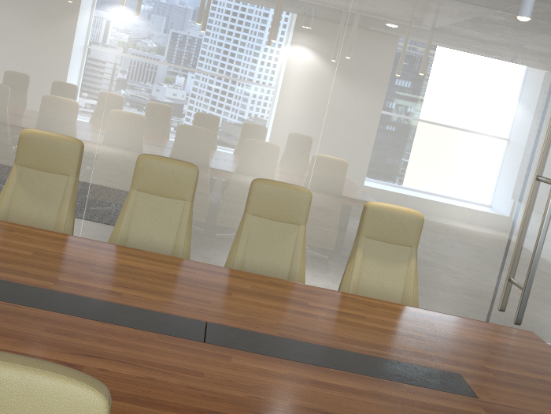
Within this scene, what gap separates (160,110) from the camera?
20.8 feet

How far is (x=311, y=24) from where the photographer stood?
629 cm

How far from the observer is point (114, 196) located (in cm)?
646

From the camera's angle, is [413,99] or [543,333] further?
[543,333]

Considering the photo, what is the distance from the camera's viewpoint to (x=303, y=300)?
13.0 feet

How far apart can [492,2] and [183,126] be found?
9.93 feet

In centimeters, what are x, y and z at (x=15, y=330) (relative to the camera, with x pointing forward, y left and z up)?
(266, 100, -47)

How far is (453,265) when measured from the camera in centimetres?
677

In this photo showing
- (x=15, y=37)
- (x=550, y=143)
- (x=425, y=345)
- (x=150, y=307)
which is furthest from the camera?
(x=550, y=143)

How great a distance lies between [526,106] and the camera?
6.54m

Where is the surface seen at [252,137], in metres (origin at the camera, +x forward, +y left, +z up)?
(6.44, 0.22, 0.64)

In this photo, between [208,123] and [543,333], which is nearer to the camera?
[208,123]

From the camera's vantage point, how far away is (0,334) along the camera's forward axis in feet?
8.50

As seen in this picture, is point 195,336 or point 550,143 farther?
point 550,143

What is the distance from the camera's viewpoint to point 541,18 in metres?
6.41

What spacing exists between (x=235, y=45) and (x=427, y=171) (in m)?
2.13

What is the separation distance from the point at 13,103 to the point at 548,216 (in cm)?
501

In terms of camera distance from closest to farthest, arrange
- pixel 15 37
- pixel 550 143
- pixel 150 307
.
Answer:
pixel 150 307 < pixel 15 37 < pixel 550 143

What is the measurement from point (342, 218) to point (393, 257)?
1735 millimetres

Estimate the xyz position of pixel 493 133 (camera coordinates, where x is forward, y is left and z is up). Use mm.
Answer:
(6567, -2024, 684)

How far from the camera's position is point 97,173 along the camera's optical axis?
21.0 feet

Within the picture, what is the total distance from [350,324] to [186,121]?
10.6 feet

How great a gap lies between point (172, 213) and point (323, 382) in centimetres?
214
